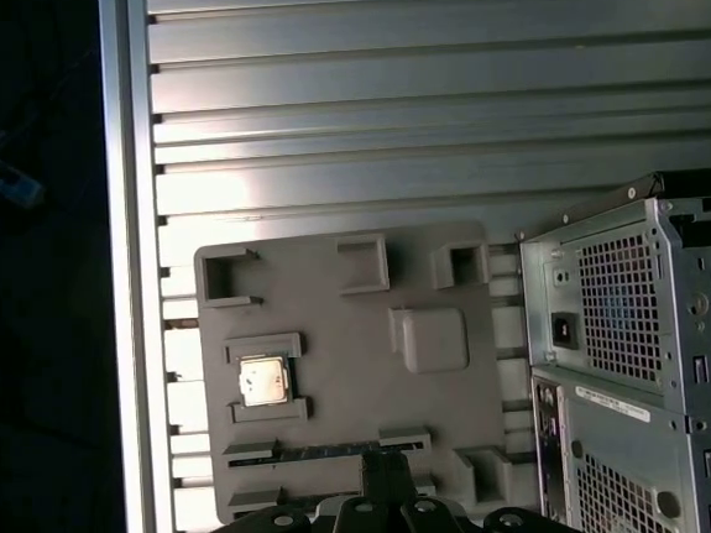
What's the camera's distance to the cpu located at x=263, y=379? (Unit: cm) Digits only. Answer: 34.6
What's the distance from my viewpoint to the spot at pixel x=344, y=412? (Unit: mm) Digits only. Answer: 358
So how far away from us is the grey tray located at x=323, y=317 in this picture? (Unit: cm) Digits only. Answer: 36.3
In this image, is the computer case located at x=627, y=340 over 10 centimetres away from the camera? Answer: Yep.
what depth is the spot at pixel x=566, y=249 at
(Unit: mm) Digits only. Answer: 324
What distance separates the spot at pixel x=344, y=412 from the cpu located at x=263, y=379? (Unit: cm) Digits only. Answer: 6.5
